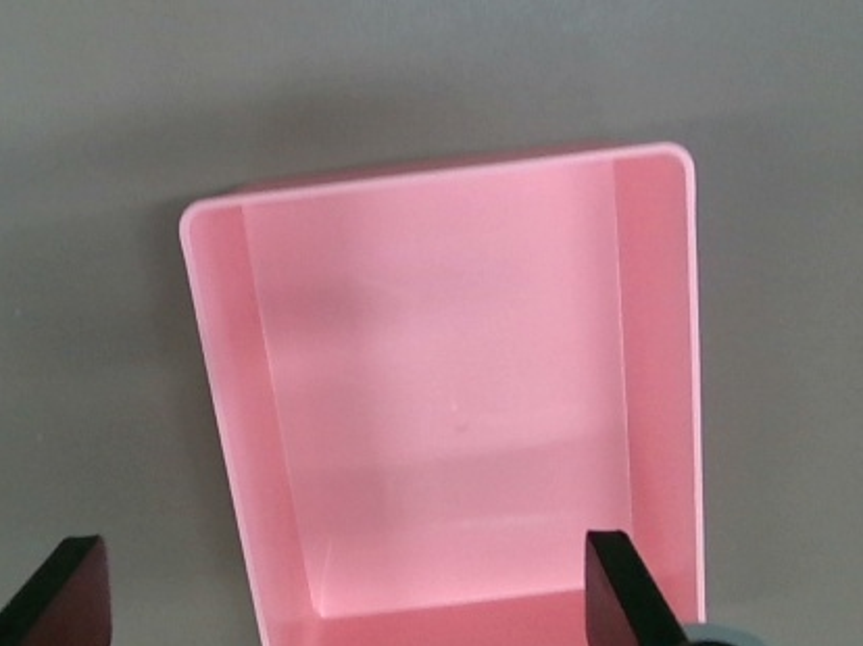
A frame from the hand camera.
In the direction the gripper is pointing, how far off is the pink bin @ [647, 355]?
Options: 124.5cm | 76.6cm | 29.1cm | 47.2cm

29.1cm

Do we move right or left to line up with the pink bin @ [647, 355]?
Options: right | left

right

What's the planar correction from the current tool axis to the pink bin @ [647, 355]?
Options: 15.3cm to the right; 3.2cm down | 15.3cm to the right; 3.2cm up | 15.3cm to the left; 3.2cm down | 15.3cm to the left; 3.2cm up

15.3cm to the right; 3.2cm down

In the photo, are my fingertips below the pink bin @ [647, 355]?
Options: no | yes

yes

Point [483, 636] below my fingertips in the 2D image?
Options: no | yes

yes

